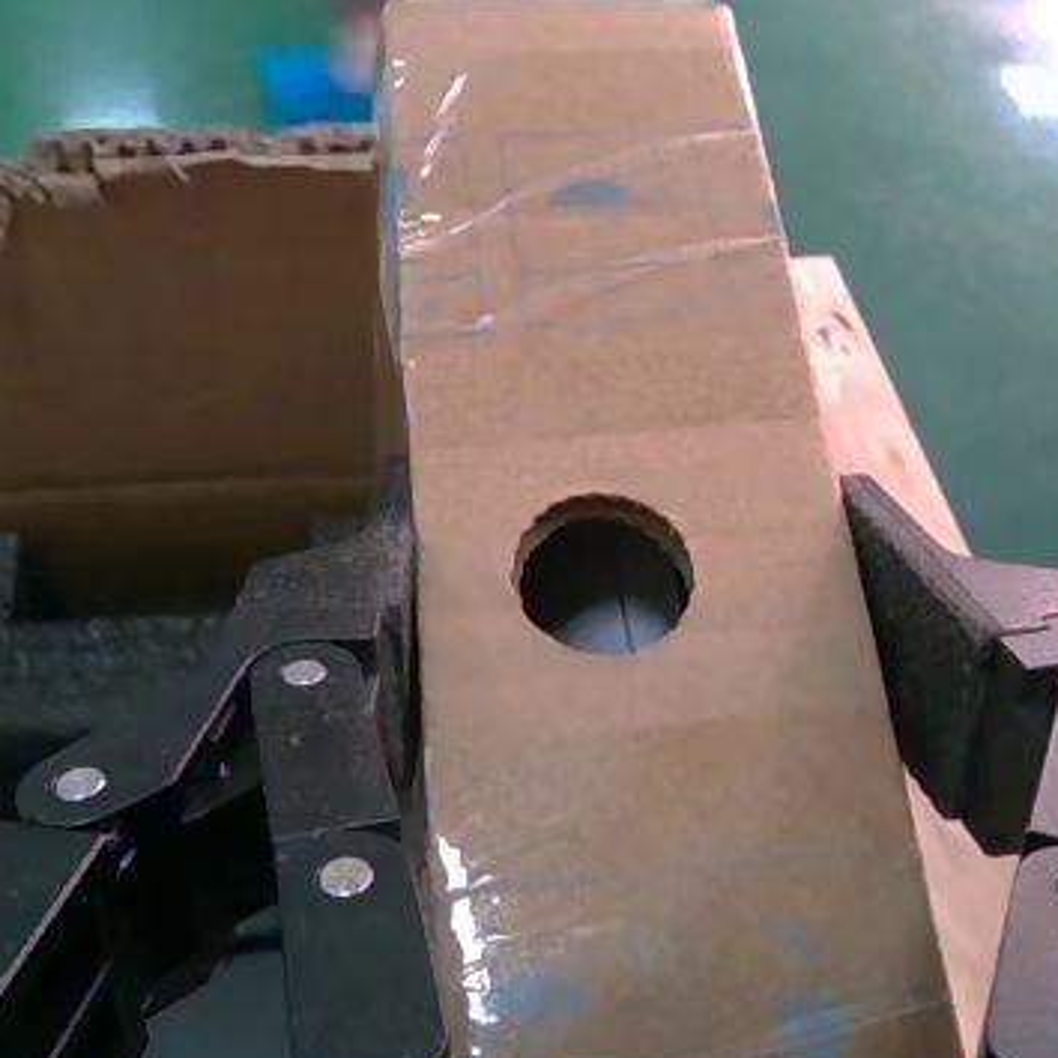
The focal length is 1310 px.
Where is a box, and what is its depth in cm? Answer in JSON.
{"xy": [679, 910], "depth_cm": 12.5}
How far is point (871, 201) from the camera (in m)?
2.193
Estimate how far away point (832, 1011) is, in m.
0.121
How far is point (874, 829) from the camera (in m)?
0.130
